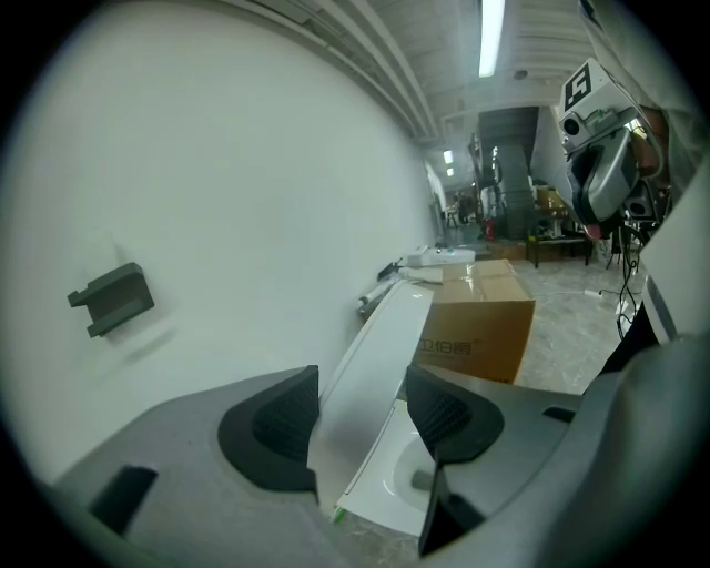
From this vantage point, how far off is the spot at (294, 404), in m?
0.064 m
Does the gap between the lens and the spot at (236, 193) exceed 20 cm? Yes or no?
Yes
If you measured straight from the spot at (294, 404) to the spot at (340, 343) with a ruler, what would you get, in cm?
74.3 cm
